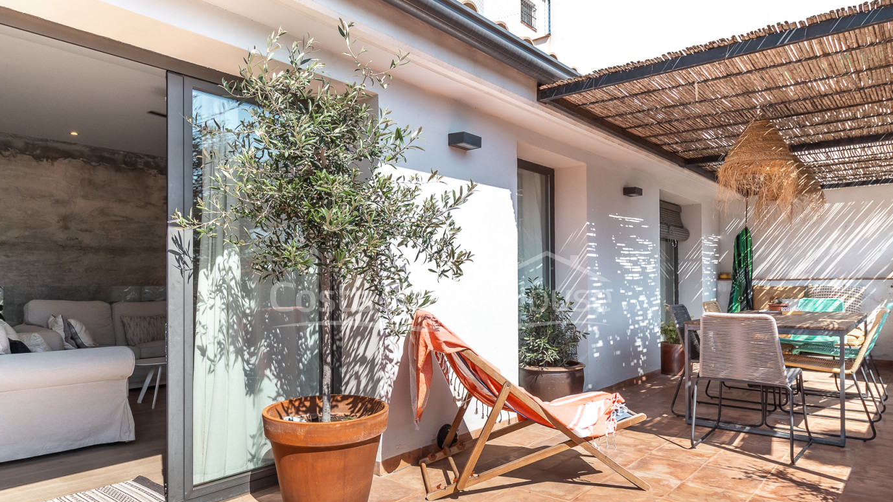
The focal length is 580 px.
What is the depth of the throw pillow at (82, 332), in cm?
555.1
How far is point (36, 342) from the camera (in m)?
4.523
